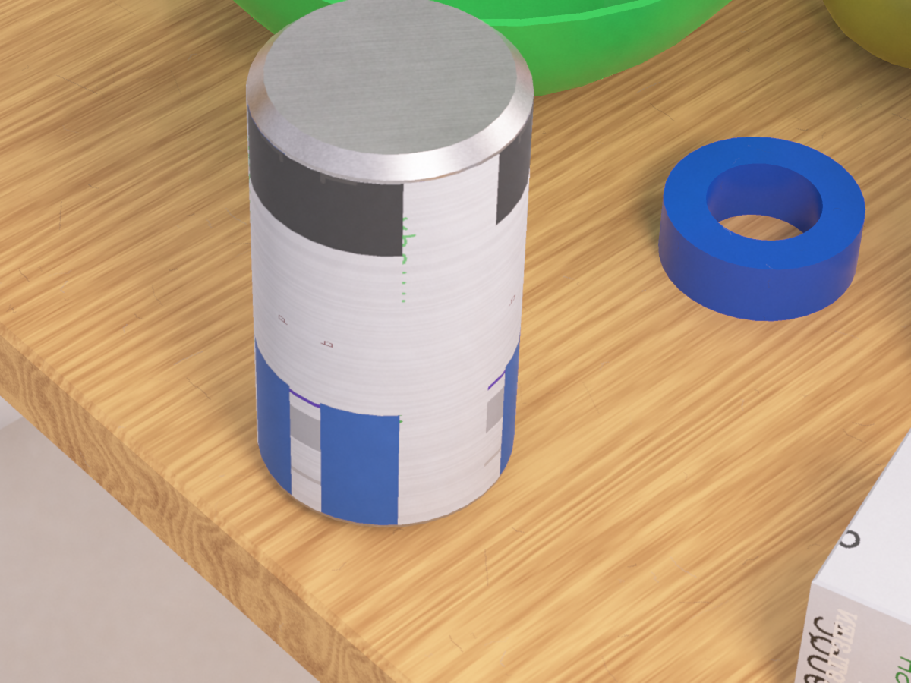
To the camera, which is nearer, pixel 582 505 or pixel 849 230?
pixel 582 505

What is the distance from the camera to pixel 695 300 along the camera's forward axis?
2.553 ft

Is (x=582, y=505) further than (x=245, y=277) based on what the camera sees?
No

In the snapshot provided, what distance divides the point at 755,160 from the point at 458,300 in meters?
0.159

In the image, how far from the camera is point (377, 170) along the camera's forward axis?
0.631 m

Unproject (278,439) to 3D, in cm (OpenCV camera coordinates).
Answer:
(-4.4, 2.4, 70.7)

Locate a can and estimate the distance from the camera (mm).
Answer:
[388,256], 647 mm

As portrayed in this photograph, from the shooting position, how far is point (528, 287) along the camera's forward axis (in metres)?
0.781

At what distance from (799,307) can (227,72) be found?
19.0 centimetres

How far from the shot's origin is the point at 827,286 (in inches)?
30.40

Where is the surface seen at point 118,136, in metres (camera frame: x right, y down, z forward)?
(-0.097, -0.059, 0.823)

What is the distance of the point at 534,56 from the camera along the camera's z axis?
0.773m

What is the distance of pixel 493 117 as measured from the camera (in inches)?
25.26

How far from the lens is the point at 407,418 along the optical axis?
2.244 ft

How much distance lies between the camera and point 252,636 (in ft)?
5.959

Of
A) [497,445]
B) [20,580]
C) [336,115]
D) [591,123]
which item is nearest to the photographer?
[336,115]

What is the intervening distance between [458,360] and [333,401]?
0.032 m

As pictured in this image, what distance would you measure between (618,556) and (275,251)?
0.397 ft
